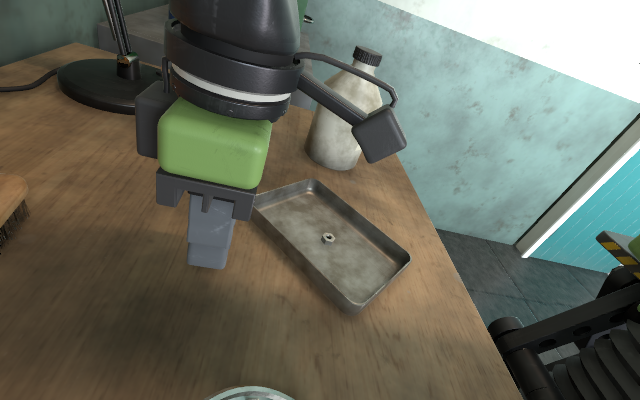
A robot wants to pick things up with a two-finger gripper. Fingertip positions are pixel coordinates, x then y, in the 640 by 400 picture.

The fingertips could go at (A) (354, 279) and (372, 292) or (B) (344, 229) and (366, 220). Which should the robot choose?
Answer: B

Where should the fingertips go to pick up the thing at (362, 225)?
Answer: [[366, 287], [385, 307]]

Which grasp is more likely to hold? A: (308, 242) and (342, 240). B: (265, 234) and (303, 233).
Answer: A

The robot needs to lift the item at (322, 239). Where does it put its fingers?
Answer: [[311, 235], [341, 250]]

